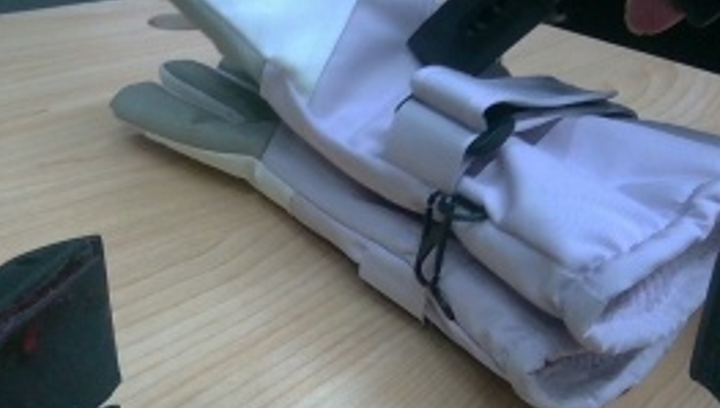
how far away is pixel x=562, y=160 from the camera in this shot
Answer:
6.5 inches
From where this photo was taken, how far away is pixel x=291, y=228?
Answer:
8.9 inches
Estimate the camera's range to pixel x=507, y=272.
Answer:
5.9 inches
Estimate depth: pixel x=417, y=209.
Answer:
7.0 inches
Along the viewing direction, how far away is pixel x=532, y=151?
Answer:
6.3 inches
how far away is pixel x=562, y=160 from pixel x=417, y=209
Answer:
1.7 inches
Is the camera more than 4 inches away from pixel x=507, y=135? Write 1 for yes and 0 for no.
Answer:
1
